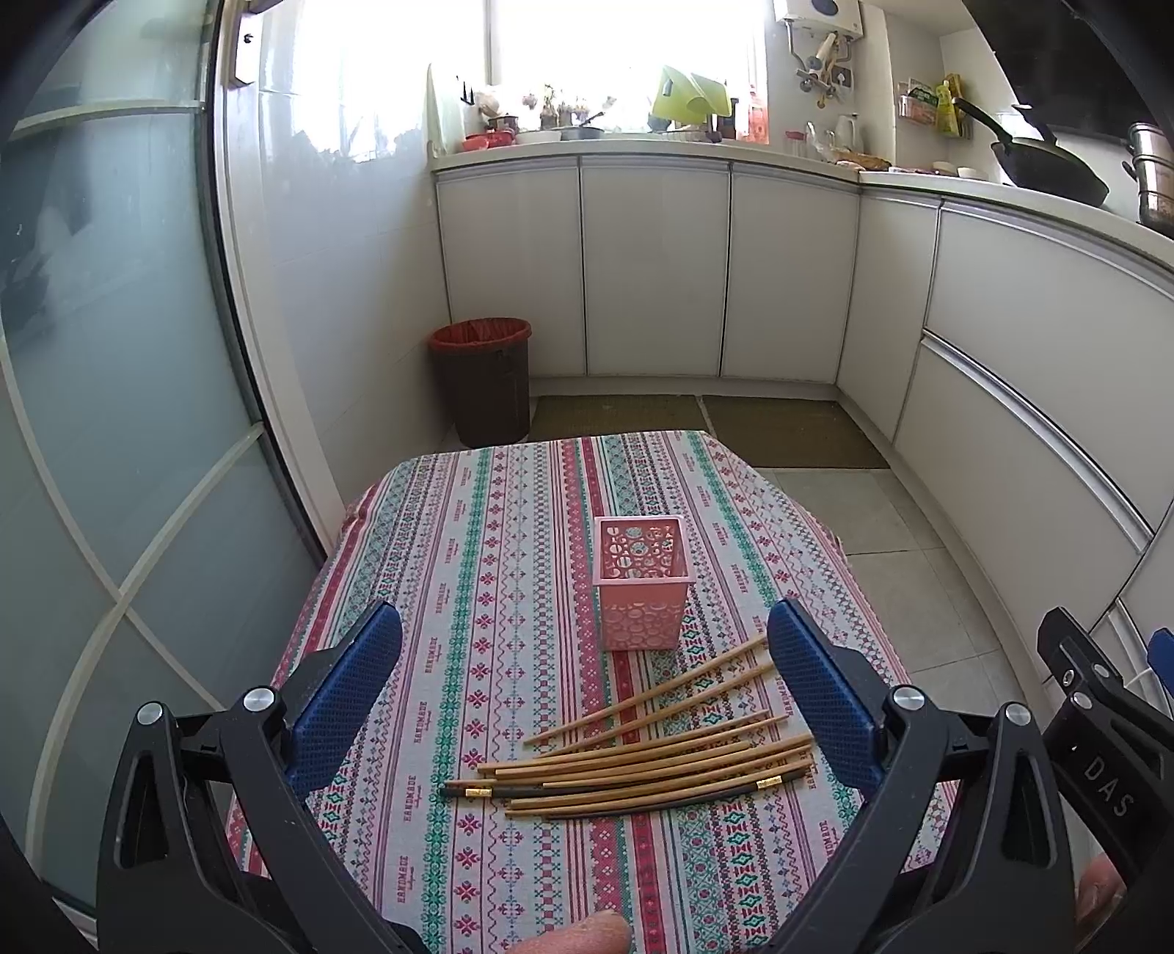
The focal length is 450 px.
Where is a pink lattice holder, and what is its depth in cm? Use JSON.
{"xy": [642, 555], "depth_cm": 40.3}
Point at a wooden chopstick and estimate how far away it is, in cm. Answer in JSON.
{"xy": [748, 647], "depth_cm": 37.4}
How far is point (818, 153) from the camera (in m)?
1.122
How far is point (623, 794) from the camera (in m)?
0.272
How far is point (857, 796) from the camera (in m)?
0.242
